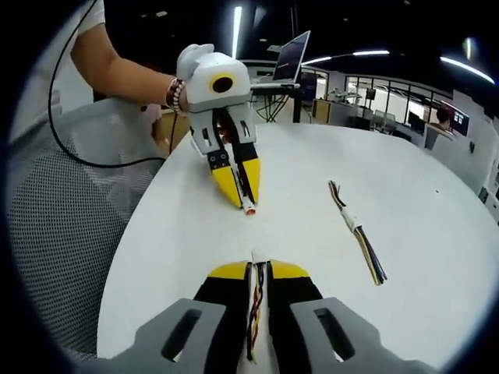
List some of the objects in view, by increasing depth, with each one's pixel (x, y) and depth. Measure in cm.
- multicolored wire bundle: [379, 276]; 10.1 cm
- laptop: [290, 58]; 52.7 cm
- gray mesh chair: [377, 121]; 398.8 cm

